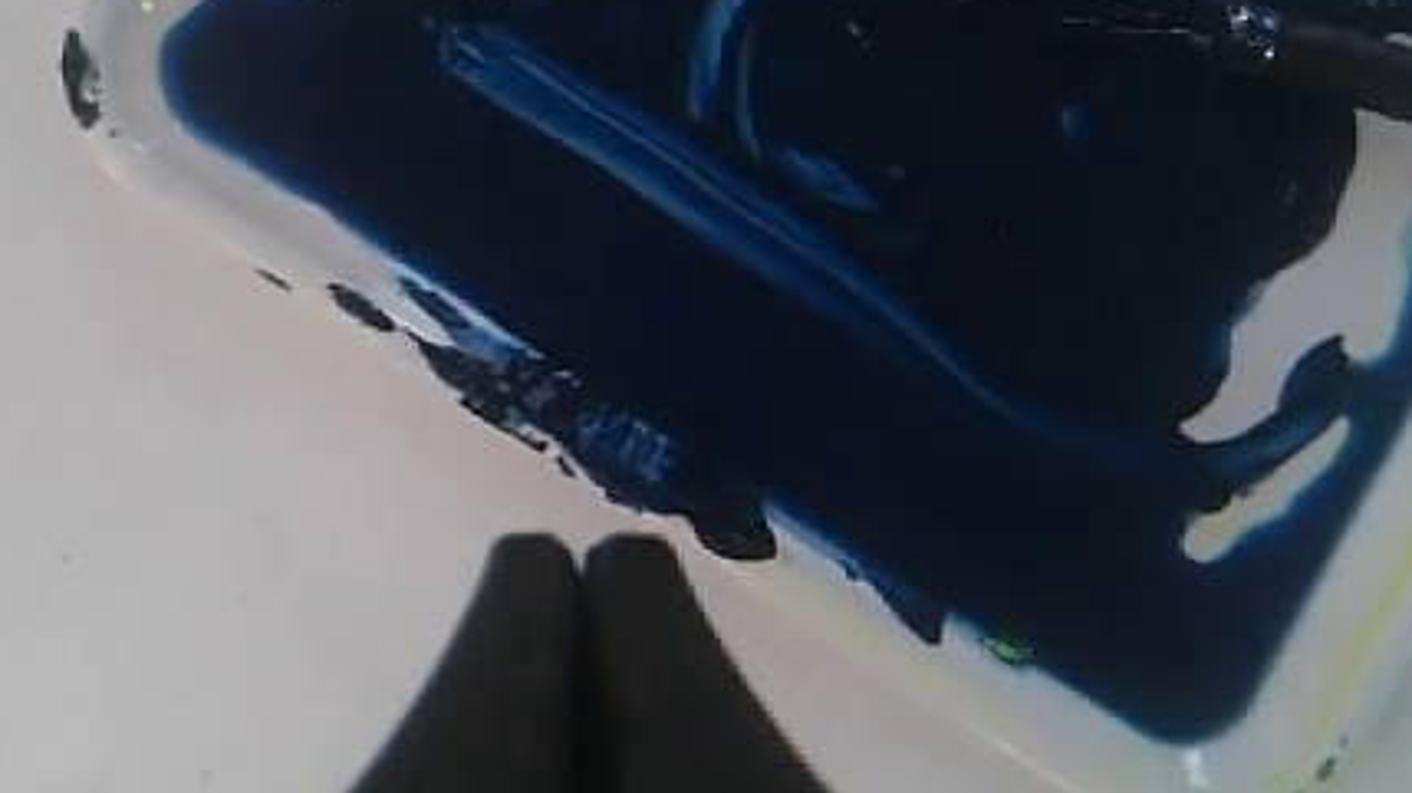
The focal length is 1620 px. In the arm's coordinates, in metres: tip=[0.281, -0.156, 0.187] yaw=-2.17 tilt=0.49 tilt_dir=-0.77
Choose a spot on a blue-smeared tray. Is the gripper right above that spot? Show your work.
Blue-smeared tray: pixel (1107, 376)
Where the gripper would land: (478, 523)
Gap right in the image ~ 0.116 m
Gap up in the image ~ 0.027 m
Image right, in the arm's axes = (cos(yaw), sin(yaw)) = (cos(-2.17), sin(-2.17)) = (-0.564, -0.826)
Image up, in the arm's axes = (-sin(yaw), cos(yaw)) = (0.826, -0.564)
Move = gap right * image right + gap up * image up = 0.116 * (-0.564, -0.826) + 0.027 * (0.826, -0.564) = (-0.043, -0.111) m
Goal = tip + move = (0.281, -0.156) + (-0.043, -0.111) = (0.238, -0.267) m
Length of the move = sqrt((-0.043)**2 + (-0.111)**2) = 0.119 m
Lined up (within 0.02 m)? 0.119 >= 0.02, so no
